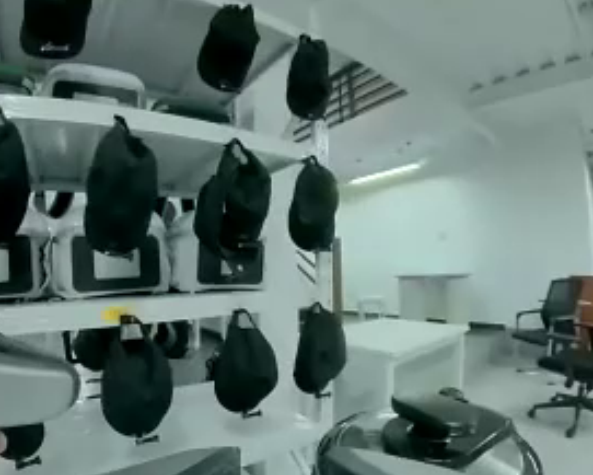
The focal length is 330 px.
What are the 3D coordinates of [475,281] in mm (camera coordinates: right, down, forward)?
(2363, 525, 4030)

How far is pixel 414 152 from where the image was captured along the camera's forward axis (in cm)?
489.5

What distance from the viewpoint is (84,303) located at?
580mm

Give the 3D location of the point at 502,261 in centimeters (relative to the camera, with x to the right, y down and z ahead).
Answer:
(260.2, 24.5, 381.7)

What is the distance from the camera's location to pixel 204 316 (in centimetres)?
72.9

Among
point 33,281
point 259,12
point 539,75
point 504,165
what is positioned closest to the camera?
point 33,281

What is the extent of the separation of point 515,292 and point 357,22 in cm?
343.6

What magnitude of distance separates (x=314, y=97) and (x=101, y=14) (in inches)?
27.18

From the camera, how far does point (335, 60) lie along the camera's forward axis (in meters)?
4.395

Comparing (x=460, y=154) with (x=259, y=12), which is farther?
(x=460, y=154)

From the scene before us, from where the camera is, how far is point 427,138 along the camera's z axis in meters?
4.622

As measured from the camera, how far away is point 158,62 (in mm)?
1121

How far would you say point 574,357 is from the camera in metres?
1.794

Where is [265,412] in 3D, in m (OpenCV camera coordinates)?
(-0.100, 0.586, 1.004)

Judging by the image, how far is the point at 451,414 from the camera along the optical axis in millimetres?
282

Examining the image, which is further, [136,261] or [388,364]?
[388,364]

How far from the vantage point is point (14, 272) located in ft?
2.094

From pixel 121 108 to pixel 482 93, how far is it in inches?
140.70

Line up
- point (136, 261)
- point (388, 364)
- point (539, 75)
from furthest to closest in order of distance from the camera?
point (539, 75), point (388, 364), point (136, 261)

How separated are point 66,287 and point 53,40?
0.572 meters

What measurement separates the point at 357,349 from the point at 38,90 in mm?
1494

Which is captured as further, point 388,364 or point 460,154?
point 460,154

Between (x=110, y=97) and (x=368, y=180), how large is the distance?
16.151ft
